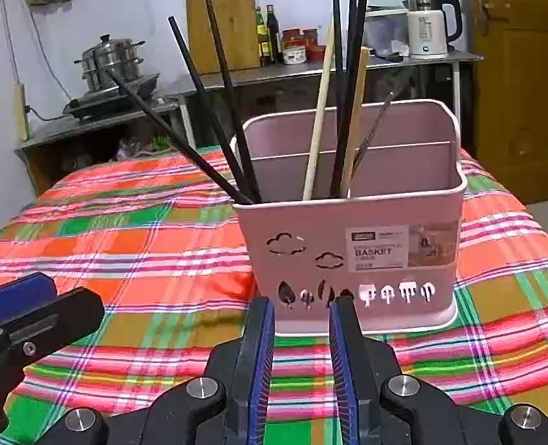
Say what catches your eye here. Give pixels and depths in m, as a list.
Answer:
- basket (354, 254): 0.246 m

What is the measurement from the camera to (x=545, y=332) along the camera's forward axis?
0.228 m

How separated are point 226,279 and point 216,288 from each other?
14 mm

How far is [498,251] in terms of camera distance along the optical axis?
0.309m

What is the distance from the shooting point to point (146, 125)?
1.430m

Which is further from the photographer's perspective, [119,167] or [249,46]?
[249,46]

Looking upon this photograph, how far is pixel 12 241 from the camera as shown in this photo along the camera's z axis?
50.4 centimetres

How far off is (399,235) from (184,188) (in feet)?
1.233

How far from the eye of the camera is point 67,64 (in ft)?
5.454

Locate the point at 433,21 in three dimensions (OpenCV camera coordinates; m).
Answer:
(0.541, -0.690, 1.176)

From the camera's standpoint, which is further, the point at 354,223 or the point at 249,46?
the point at 249,46

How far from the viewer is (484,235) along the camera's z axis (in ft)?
1.099

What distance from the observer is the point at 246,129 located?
298 millimetres

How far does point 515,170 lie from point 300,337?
165.4 centimetres

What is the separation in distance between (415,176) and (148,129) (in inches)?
53.20

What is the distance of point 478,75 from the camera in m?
1.339

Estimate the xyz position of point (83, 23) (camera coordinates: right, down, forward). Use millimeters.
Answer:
(-916, -926, 1583)

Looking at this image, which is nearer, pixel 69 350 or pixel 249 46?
pixel 69 350
